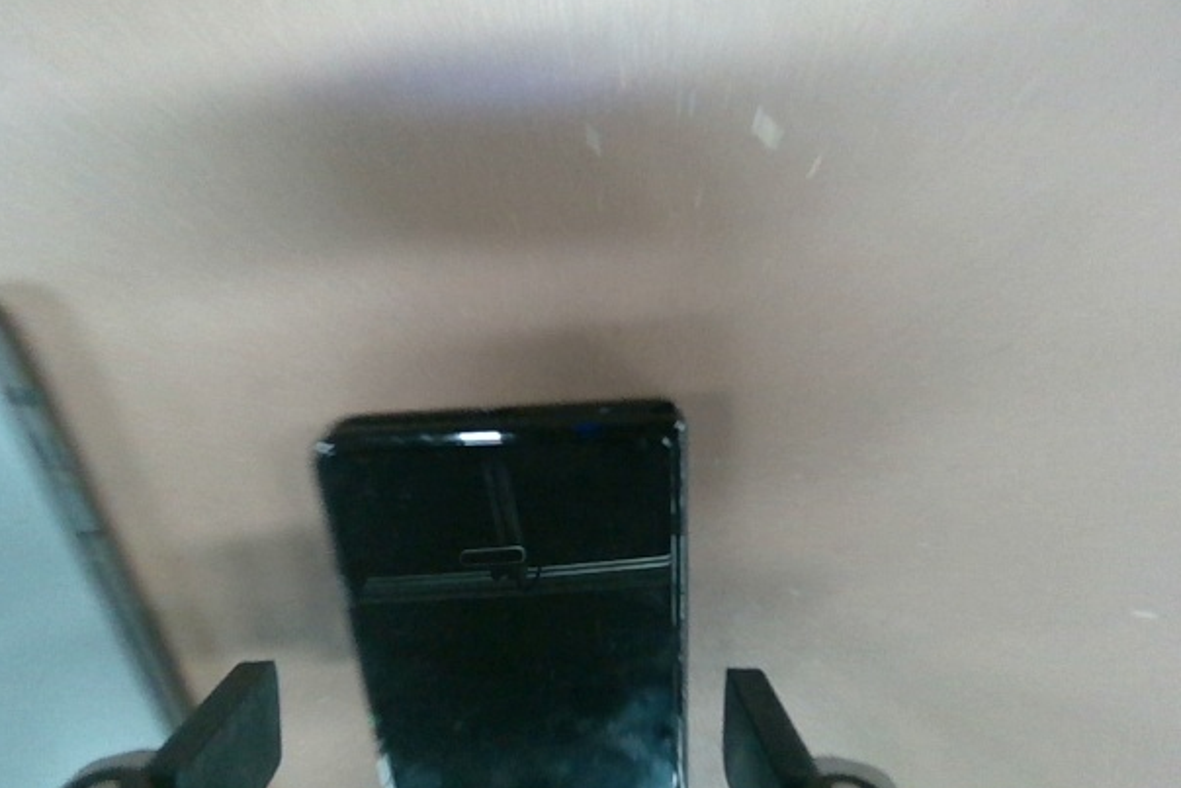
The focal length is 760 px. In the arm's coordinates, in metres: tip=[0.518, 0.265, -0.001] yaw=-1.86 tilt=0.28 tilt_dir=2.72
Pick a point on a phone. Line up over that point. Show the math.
Phone: pixel (511, 620)
Going straight down, the gripper lands at: (510, 685)
Offset right in the image: about 0.002 m
Offset up in the image: about 0.026 m
Image right, in the arm's axes = (cos(yaw), sin(yaw)) = (cos(-1.86), sin(-1.86)) = (-0.285, -0.958)
Image up, in the arm's axes = (-sin(yaw), cos(yaw)) = (0.958, -0.285)
Move = offset right * image right + offset up * image up = 0.002 * (-0.285, -0.958) + 0.026 * (0.958, -0.285) = (0.024, -0.009) m
Goal = tip + move = (0.518, 0.265) + (0.024, -0.009) = (0.542, 0.256) m
Distance to move = sqrt(0.024^2 + (-0.009)^2) = 0.026 m
Already lined up (within 0.02 m)? 0.026 >= 0.02, so no
